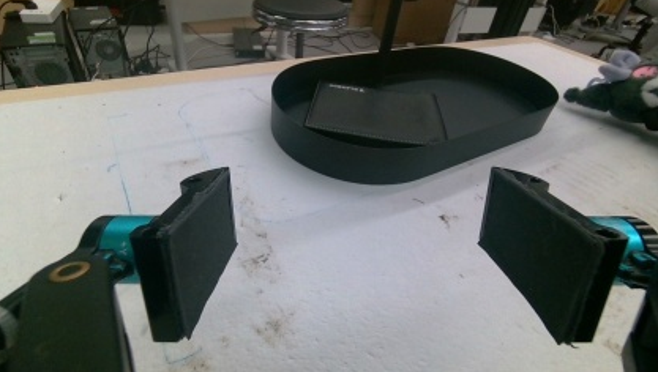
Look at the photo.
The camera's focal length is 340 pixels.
The depth of the plush toy near (x=625, y=84) is 344 mm.
The depth of the tray near (x=404, y=161) is 232 mm.
The depth of the spot at (x=355, y=152) is 223 mm.
The depth of the spot at (x=270, y=189) is 226 mm.
The depth of the spot at (x=515, y=82) is 380 mm.
